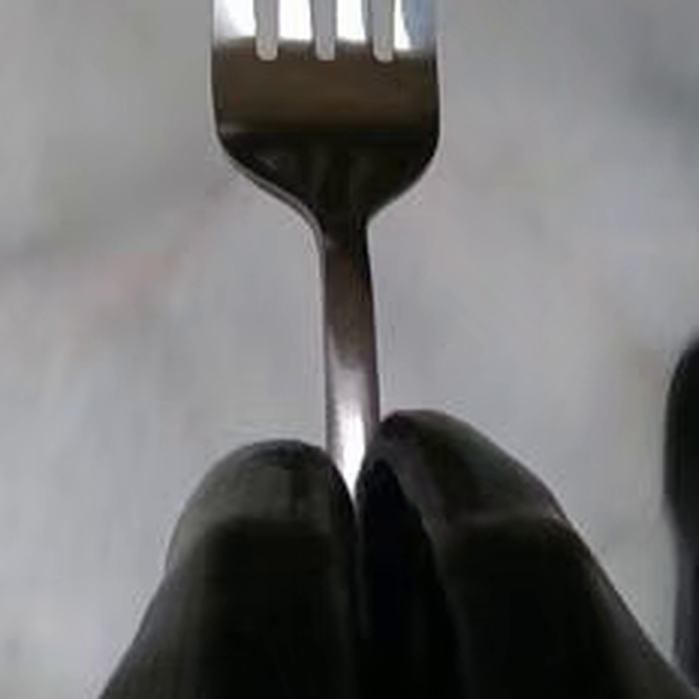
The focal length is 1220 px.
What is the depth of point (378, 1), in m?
0.124
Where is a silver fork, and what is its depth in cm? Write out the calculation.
Position in the image: (329, 125)
Endpoints: (216, 103), (435, 95)
Size in the image = sqrt((435 - 216)**2 + (103 - 95)**2) = 219 px
Actual size ~ 2.2 cm
Distance = focal length * actual size / size in the image = 1220 * 2.2 / 219 = 12.3 cm
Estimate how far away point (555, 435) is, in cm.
63.0
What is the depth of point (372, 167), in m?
0.122
